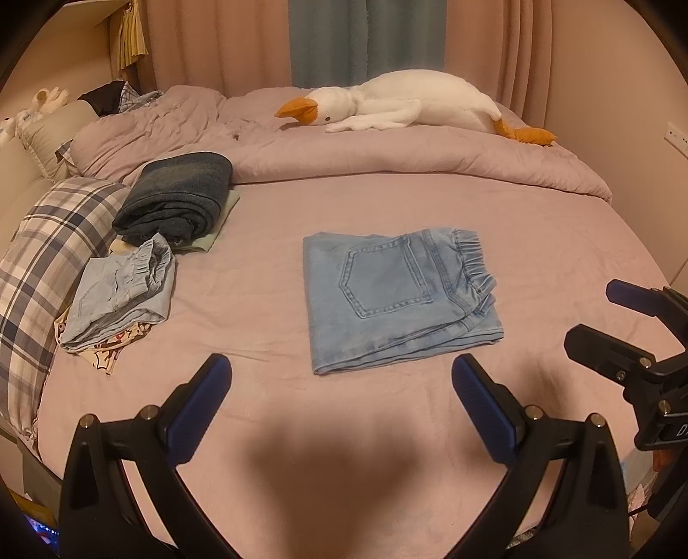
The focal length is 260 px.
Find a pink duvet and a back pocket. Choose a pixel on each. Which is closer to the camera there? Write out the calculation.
Pink duvet: at (361, 465), depth ≈ 19.1 cm
Back pocket: at (381, 280), depth ≈ 31.0 cm
Depths: 19.1 < 31.0
Closer: pink duvet
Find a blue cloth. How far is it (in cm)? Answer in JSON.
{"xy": [414, 296], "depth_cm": 29.1}
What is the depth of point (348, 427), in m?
0.216
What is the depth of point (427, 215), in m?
0.438
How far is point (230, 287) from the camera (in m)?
0.335
